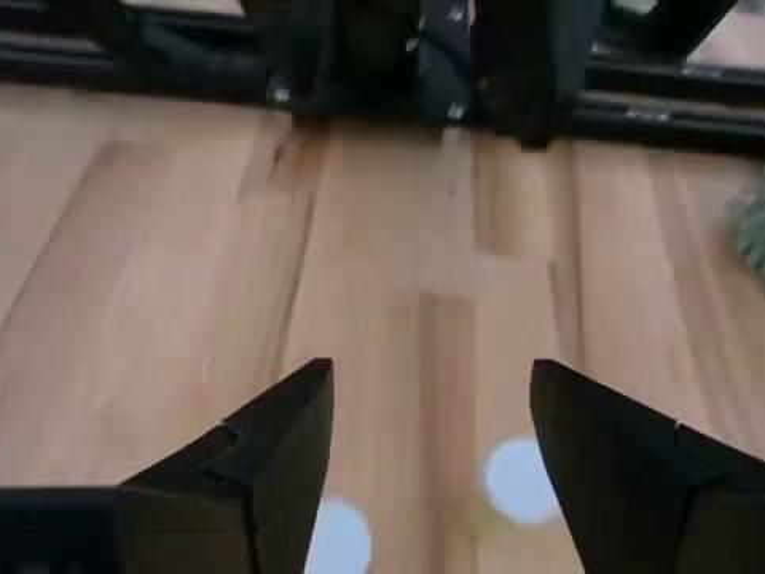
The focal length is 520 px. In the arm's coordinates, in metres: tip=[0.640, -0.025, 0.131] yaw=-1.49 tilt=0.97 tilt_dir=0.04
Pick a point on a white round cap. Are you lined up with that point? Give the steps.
White round cap: at (523, 477)
Where the gripper would land if it went straight down: (401, 512)
Offset right in the picture ≈ 0.035 m
Offset up in the picture ≈ -0.002 m
Picture right, in the arm's axes = (cos(yaw), sin(yaw)) = (cos(-1.49), sin(-1.49)) = (0.081, -0.997)
Picture up, in the arm's axes = (-sin(yaw), cos(yaw)) = (0.997, 0.081)
Move = offset right * picture right + offset up * picture up = 0.035 * (0.081, -0.997) + (-0.002) * (0.997, 0.081) = (0.001, -0.035) m
New position = tip + move = (0.640, -0.025) + (0.001, -0.035) = (0.641, -0.060) m
Length of the move = sqrt(0.001^2 + (-0.035)^2) = 0.035 m
Lined up (within 0.02 m)? 0.035 >= 0.02, so no
